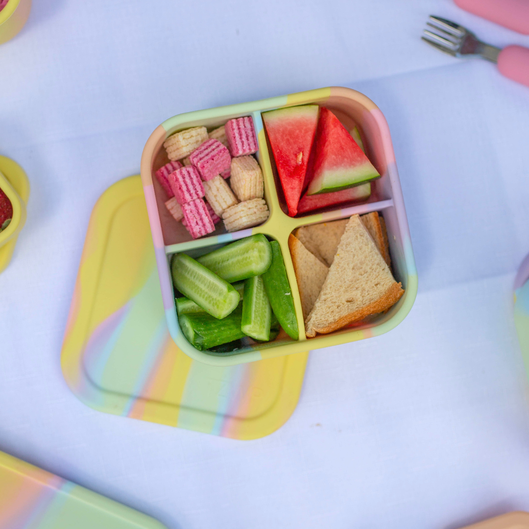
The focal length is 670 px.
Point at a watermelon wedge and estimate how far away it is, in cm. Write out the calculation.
Position in the image: (292, 147)
Endpoints: (291, 216), (292, 107)
Apparent span = √((292 − 291)² + (216 − 107)²) = 109 px
Physical span ≈ 6.4 cm
Depth = focal length × physical span ÷ apparent span = 670 × 6.4 ÷ 109 = 39.3 cm
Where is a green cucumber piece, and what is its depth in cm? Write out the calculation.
Position in the image: (280, 292)
Endpoints: (270, 243), (293, 339)
Apparent span = √((293 − 270)² + (339 − 243)²) = 99 px
Physical span ≈ 5.7 cm
Depth = focal length × physical span ÷ apparent span = 670 × 5.7 ÷ 99 = 38.6 cm
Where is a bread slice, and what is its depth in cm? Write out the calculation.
Position in the image: (352, 283)
Endpoints: (328, 332), (372, 241)
Apparent span = √((372 − 328)² + (332 − 241)²) = 101 px
Physical span ≈ 5.9 cm
Depth = focal length × physical span ÷ apparent span = 670 × 5.9 ÷ 101 = 39.1 cm
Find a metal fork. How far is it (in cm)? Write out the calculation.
Position in the image: (456, 40)
Endpoints: (424, 30), (496, 56)
Apparent span = √((496 − 424)² + (56 − 30)²) = 77 px
Physical span ≈ 5.0 cm
Depth = focal length × physical span ÷ apparent span = 670 × 5.0 ÷ 77 = 43.5 cm
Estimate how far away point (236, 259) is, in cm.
38.5
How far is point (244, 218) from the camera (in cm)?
39.0
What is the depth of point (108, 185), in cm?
42.6
